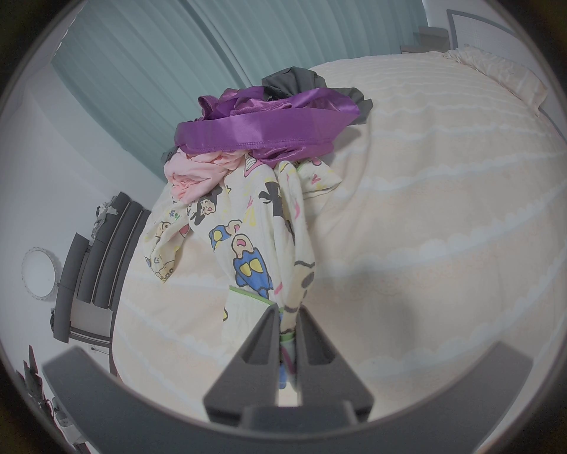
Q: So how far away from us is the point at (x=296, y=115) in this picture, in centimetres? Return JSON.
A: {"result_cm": 13.3}
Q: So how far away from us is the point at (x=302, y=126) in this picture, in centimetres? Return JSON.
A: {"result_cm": 13.9}
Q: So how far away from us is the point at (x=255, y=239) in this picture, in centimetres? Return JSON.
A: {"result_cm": 10.6}
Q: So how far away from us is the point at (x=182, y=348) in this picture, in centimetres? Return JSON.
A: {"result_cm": 12.6}
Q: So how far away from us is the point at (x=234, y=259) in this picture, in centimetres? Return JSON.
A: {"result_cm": 11.7}
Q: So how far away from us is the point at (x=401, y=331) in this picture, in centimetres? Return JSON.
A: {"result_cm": 7.1}
